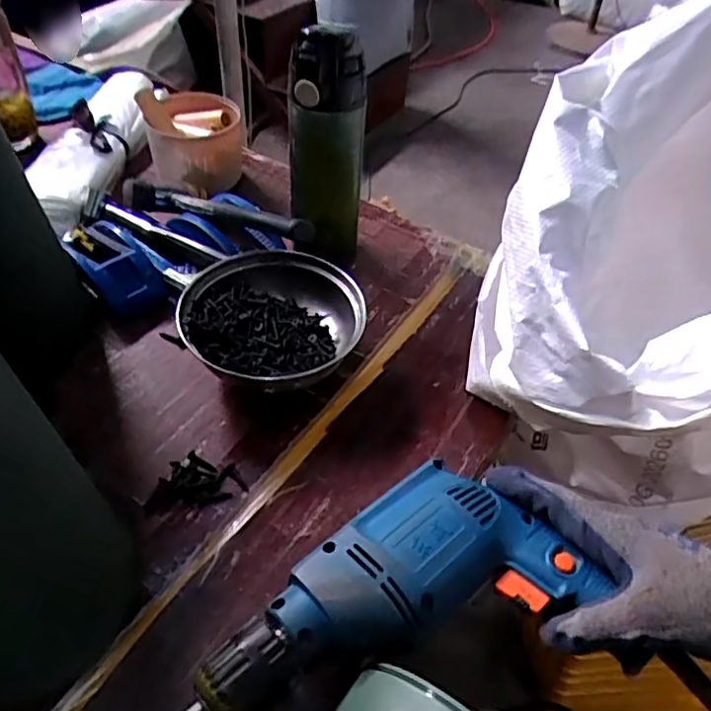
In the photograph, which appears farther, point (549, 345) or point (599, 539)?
point (549, 345)

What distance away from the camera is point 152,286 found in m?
0.58

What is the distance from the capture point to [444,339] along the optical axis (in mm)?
573

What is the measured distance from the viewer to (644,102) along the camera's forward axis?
469mm

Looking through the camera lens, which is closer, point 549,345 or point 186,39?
point 549,345

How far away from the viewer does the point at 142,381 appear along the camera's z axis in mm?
519

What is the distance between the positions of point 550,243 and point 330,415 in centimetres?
22.2

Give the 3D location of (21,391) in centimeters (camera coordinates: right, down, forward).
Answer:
(-16.3, 1.8, 29.1)

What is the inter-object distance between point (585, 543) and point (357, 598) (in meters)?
0.14

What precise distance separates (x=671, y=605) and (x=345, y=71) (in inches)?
17.43

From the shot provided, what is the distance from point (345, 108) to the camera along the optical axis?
516mm

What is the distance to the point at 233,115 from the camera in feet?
2.30

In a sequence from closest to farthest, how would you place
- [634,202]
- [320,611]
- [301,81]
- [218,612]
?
1. [320,611]
2. [218,612]
3. [301,81]
4. [634,202]

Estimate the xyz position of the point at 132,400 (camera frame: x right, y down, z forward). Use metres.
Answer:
(-0.190, 0.038, 0.509)

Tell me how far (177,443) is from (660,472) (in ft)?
1.27

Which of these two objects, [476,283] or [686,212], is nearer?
[686,212]

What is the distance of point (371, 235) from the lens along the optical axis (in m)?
0.69

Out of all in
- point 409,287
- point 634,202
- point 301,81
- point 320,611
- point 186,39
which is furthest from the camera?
point 186,39

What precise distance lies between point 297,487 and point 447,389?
0.541ft

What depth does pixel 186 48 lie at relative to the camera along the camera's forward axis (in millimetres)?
2535

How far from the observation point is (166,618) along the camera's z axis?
15.30 inches

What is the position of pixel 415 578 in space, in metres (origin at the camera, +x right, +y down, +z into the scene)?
(0.035, 0.131, 0.350)

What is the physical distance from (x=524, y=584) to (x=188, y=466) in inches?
10.07
